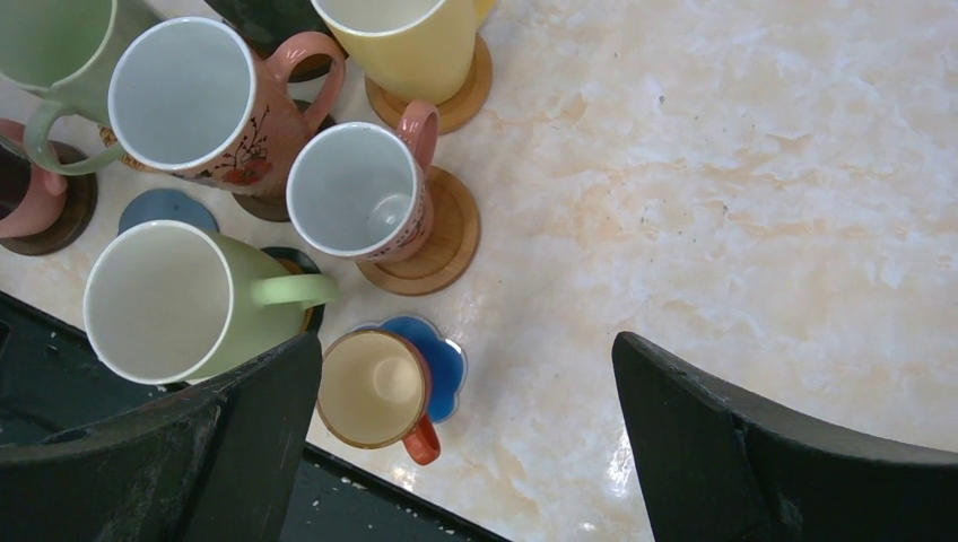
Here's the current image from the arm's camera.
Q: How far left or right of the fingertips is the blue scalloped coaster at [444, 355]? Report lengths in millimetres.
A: 19mm left.
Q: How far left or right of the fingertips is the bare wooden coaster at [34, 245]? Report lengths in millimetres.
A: 328mm left.
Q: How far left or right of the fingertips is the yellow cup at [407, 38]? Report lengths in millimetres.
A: 31mm left.
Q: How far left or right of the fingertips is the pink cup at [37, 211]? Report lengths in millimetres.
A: 308mm left.
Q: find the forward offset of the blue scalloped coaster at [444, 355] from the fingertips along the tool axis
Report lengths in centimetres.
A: Around 8.7cm.
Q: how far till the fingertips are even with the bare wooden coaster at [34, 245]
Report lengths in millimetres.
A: Around 170mm.
